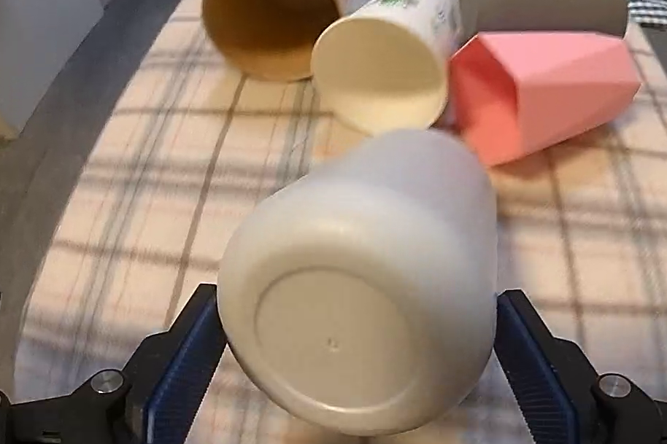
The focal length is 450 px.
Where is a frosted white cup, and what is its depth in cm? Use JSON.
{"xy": [355, 289], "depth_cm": 8.7}
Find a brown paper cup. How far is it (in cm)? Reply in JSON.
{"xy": [271, 2], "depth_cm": 31.1}
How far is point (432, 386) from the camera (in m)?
0.086
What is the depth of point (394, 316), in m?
0.085
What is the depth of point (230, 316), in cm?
9.7
